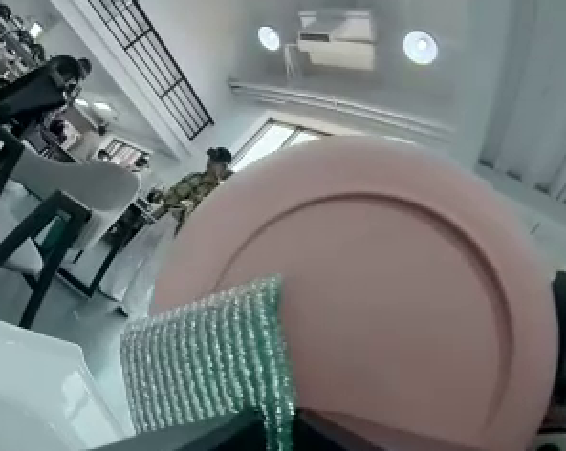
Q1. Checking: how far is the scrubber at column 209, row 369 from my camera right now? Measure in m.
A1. 0.107 m.

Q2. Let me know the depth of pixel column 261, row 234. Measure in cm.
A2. 12.6 cm.

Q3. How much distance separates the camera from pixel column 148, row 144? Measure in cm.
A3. 631.0 cm.

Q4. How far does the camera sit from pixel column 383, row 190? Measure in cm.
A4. 12.2 cm.

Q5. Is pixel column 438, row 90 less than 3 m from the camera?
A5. No.

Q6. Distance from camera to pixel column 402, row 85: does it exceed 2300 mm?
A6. Yes.

